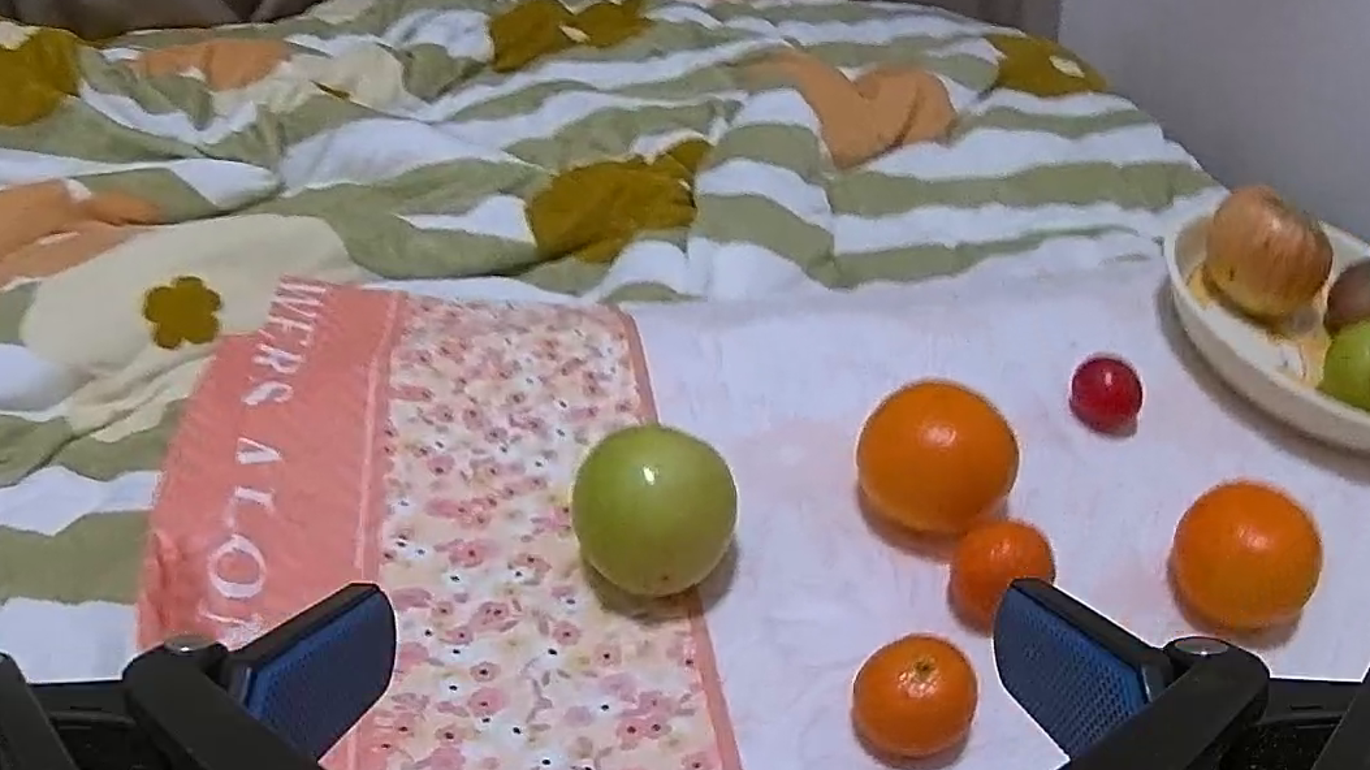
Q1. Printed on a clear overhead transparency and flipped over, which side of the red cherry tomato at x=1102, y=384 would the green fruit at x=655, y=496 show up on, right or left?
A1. right

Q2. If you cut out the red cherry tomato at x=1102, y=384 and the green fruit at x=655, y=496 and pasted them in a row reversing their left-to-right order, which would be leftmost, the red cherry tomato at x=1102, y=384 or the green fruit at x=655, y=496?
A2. the red cherry tomato

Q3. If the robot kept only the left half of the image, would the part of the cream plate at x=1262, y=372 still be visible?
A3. no

